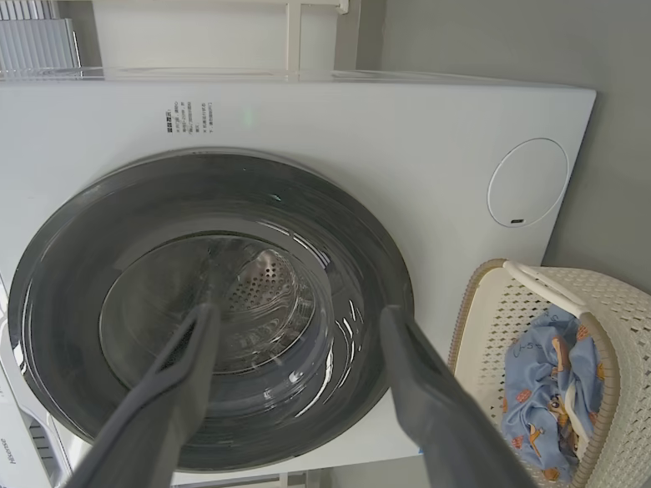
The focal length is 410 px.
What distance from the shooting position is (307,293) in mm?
531

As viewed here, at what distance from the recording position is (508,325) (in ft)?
1.80

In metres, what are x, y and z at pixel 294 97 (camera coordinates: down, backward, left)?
(-0.142, -0.397, 0.030)

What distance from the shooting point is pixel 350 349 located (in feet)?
1.69

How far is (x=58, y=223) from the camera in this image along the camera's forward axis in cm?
36.3

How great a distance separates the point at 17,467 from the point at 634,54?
91.5 centimetres

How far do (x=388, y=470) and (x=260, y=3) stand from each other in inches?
51.03

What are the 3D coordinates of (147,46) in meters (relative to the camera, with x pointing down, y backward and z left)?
(-0.538, -1.070, 0.482)

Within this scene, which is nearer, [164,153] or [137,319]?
[164,153]

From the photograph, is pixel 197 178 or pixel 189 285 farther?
pixel 189 285

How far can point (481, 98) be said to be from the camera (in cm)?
43.5

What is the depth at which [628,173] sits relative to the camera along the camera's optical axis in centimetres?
44.8

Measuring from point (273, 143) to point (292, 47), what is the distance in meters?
0.79

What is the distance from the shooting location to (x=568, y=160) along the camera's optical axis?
0.49 meters

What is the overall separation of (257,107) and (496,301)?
1.218ft

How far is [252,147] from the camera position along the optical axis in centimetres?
41.0

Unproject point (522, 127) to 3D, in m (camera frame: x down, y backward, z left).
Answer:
(-0.126, -0.461, -0.211)

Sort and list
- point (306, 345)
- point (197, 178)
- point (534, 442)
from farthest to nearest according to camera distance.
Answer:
point (306, 345)
point (534, 442)
point (197, 178)

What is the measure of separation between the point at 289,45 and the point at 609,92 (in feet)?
2.69

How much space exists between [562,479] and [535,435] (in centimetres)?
7.4

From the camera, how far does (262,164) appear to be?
0.39 meters

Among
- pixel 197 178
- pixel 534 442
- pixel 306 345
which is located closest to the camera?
pixel 197 178

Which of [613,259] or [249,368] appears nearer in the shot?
[613,259]
